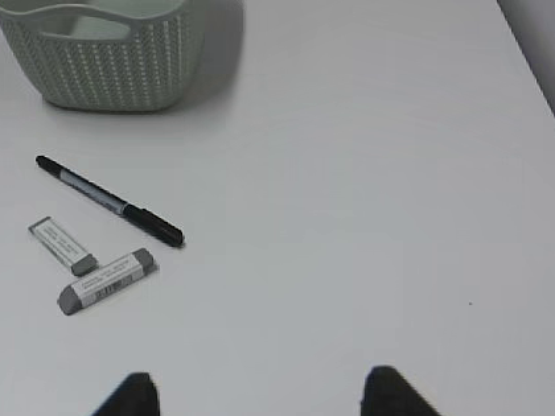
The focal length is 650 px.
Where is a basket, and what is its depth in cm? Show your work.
Pixel: (97, 49)
Endpoints: (12, 50), (200, 50)
Apparent size = 200 - 12 = 188 px
Real size ≈ 13.8 cm
Distance = focal length * real size / apparent size = 650 * 13.8 / 188 = 47.7 cm
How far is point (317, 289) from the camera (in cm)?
42.1
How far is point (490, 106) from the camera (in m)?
0.54
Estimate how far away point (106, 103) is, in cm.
51.3
